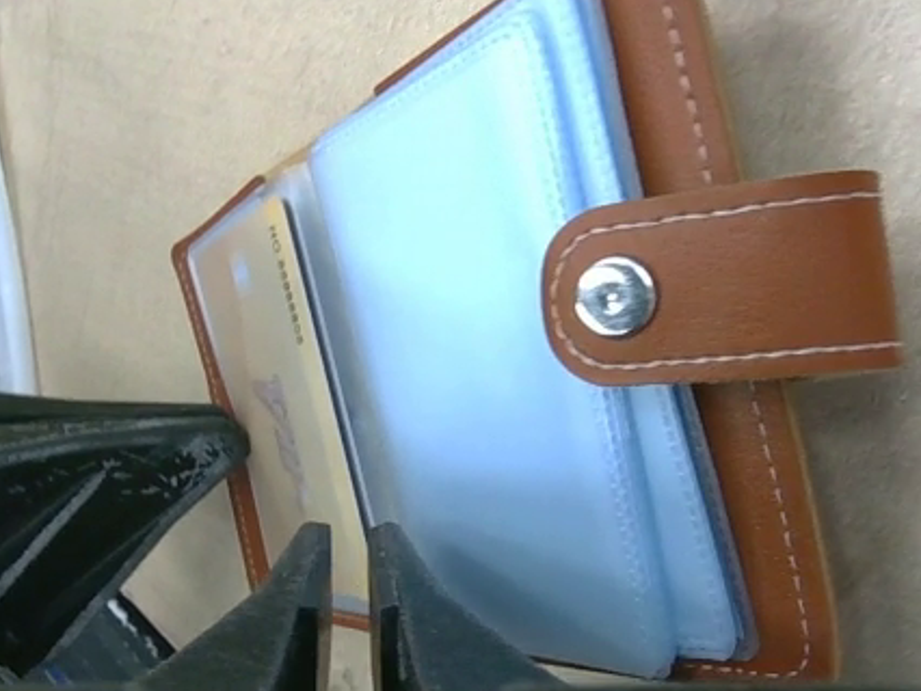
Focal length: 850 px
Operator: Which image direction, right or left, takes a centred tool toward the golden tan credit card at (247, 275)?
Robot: left
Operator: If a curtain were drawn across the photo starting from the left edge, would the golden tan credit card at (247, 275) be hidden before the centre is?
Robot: yes
